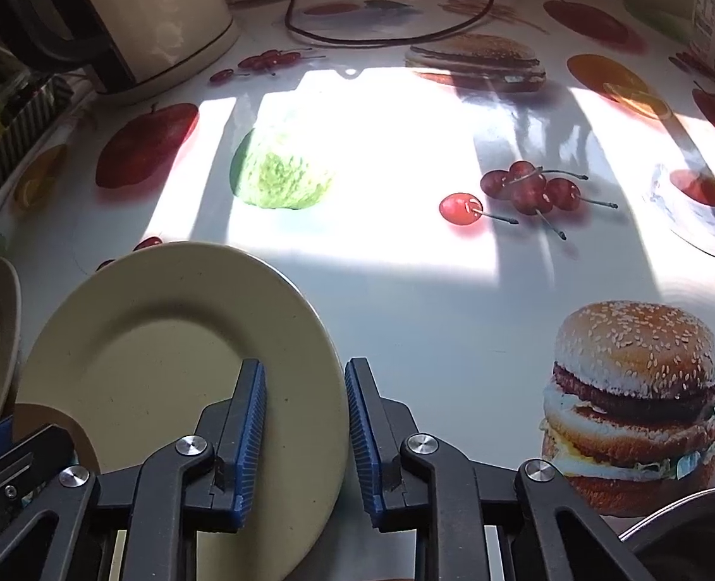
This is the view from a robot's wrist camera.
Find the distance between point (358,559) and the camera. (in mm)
About 104 millimeters.
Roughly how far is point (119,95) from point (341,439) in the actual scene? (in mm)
My estimate is 303 millimeters.
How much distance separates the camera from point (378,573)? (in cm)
10.1 centimeters.
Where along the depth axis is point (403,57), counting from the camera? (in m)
The camera is 0.220 meters from point (403,57).
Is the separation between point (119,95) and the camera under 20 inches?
yes
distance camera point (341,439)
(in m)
Maybe 0.107 meters.
